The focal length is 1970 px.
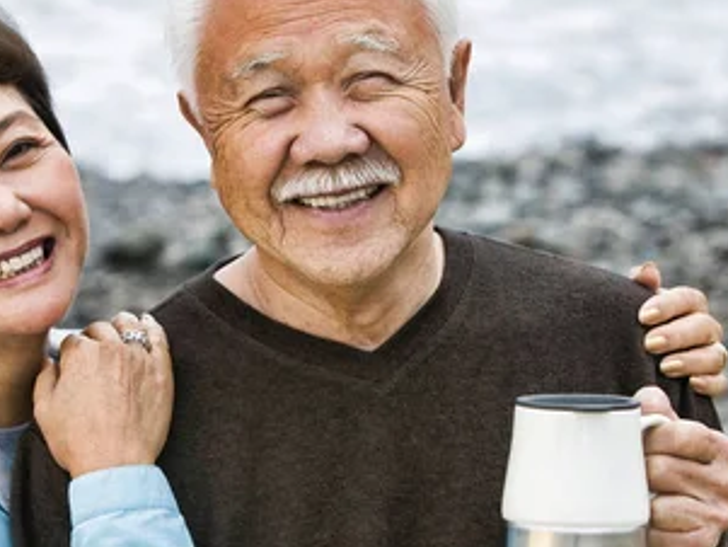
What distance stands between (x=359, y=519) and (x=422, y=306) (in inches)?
13.2

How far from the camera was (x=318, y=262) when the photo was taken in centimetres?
282

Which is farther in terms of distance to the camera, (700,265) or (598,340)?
(700,265)

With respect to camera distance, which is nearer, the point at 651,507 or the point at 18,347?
the point at 651,507

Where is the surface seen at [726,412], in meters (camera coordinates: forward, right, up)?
(8.15, 1.49, -0.57)

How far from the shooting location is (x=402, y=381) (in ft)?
9.38

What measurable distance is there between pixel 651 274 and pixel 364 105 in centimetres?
54

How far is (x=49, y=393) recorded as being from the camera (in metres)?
2.86

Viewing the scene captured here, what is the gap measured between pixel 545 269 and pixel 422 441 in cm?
34

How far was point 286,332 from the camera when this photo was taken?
2.90 m

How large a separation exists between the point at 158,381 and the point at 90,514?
250mm

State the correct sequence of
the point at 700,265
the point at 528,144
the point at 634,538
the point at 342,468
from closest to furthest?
the point at 634,538
the point at 342,468
the point at 700,265
the point at 528,144

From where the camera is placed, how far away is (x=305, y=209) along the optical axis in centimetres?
282

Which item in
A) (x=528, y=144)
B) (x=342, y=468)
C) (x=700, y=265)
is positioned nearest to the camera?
(x=342, y=468)

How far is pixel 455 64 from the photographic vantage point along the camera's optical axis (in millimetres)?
2975

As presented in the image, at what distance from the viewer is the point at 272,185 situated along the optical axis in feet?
9.24

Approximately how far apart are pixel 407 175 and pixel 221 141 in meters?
0.27

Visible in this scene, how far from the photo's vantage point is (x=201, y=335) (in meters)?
2.95

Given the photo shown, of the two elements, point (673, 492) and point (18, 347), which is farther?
point (18, 347)

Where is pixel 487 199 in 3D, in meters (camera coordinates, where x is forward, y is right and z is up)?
(10.95, 0.68, 0.41)

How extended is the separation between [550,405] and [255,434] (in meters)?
0.62

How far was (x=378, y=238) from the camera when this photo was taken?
2.82m

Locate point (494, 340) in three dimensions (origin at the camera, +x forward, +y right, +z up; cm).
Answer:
(289, 19, -10)
